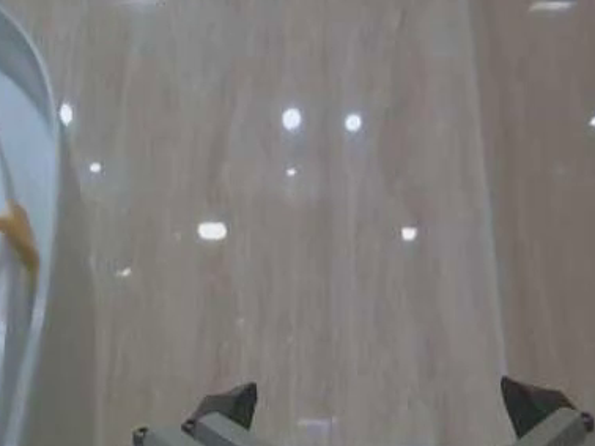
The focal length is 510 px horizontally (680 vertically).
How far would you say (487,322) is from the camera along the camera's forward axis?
531 mm

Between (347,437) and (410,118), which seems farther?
(410,118)

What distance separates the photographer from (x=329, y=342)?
0.53 m

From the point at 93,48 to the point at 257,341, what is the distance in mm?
341

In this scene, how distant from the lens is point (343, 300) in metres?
0.55

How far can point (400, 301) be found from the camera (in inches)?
21.36

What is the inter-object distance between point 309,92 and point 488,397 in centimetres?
33.9

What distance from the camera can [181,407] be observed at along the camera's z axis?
51.8cm

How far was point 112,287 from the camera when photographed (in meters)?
0.56

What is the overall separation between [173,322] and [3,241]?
35.0 cm

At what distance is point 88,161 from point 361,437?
38.0cm

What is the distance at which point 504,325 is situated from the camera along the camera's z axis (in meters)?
0.53

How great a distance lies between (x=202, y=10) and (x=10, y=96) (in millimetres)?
398

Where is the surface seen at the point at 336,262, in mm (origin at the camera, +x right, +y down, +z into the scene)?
(43, 33, 560)

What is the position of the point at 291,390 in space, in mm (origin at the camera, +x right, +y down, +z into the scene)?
(-5, 128, 518)

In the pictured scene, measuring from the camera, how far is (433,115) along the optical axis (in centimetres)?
61.5

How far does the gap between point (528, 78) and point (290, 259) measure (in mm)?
284

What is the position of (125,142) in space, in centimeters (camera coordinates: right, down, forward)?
(-19.6, -6.9, 61.0)

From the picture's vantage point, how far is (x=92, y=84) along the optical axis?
63.3cm

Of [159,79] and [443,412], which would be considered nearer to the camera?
[443,412]
